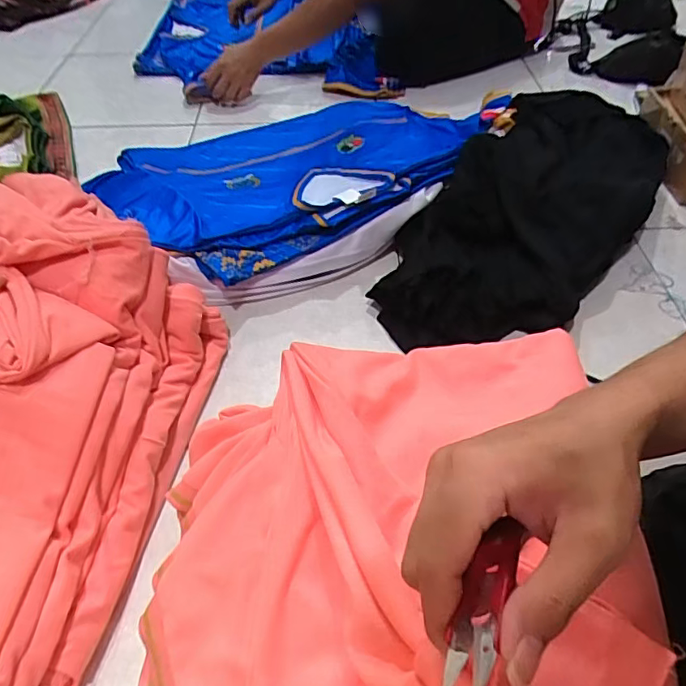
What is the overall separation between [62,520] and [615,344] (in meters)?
0.695

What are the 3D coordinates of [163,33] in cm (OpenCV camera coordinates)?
(-45.2, -77.9, 132.2)

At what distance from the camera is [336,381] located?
1.361 ft

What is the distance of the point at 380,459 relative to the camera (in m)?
0.387

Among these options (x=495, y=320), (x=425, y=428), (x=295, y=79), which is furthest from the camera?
(x=295, y=79)

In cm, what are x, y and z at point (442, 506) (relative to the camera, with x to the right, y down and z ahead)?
(4.4, 7.2, 23.3)

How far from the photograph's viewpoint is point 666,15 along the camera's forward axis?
1620 mm

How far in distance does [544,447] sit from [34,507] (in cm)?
43.9

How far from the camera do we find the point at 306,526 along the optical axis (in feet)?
1.176

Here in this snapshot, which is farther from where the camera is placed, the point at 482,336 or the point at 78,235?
the point at 482,336

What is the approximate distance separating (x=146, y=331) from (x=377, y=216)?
37.5cm

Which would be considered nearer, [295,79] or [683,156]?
[683,156]

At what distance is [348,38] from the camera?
1.281 metres

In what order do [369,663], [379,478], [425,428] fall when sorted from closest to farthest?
1. [369,663]
2. [379,478]
3. [425,428]

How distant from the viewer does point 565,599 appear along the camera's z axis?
0.206m

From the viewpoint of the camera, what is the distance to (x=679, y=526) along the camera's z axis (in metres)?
0.379

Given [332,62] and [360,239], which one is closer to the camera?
[360,239]

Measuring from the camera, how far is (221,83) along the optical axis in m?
1.122

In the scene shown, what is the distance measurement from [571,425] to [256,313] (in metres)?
0.584

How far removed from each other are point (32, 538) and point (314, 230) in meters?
0.503

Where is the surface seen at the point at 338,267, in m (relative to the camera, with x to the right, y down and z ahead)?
(-0.007, -0.114, 0.793)

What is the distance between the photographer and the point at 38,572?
0.446 meters

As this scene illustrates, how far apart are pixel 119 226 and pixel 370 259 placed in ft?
1.217
